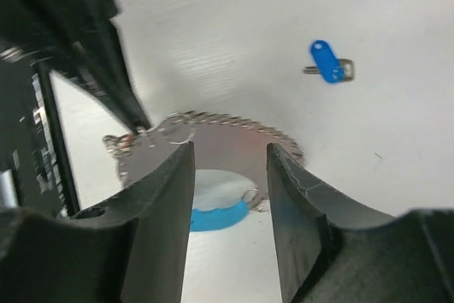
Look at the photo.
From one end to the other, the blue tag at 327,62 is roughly 5cm.
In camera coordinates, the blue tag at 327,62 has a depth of 34cm.
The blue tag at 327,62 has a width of 2cm.
